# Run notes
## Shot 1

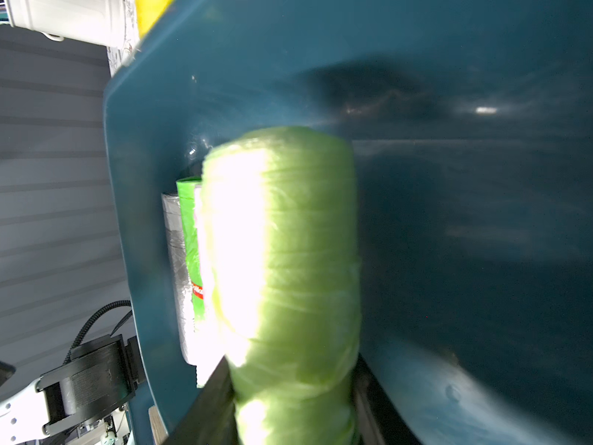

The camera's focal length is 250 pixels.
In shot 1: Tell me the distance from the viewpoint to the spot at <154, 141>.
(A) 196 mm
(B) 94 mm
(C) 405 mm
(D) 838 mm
A
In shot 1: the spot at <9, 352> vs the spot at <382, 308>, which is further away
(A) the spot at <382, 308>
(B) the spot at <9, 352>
B
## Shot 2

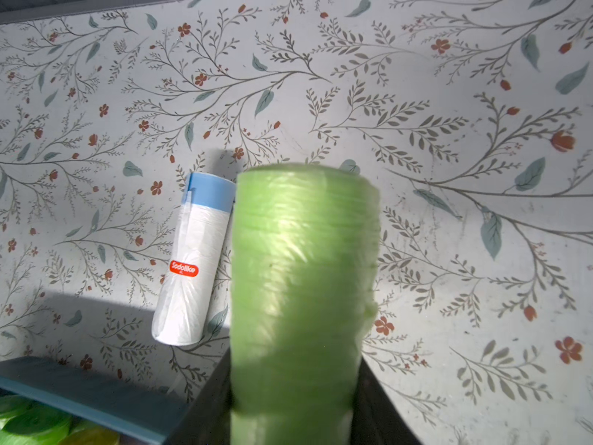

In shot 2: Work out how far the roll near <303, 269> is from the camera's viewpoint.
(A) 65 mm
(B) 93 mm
A
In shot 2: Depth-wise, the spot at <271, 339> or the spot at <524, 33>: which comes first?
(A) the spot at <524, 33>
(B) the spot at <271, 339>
B
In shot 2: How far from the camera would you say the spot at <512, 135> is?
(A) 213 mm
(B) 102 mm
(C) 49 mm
A
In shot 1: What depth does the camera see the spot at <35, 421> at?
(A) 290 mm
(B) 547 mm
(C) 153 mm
A
